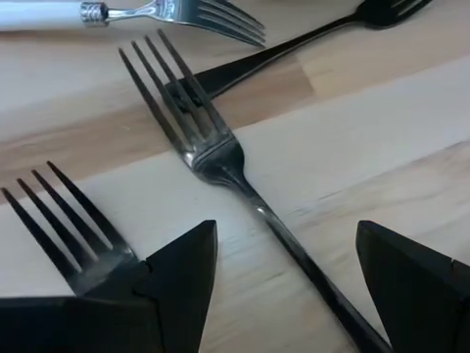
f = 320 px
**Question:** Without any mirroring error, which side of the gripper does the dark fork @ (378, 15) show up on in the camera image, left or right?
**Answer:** Right.

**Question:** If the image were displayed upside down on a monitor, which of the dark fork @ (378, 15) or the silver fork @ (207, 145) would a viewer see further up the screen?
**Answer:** The silver fork.

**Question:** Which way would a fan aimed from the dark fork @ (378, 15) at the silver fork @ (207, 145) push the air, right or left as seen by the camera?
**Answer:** Left.

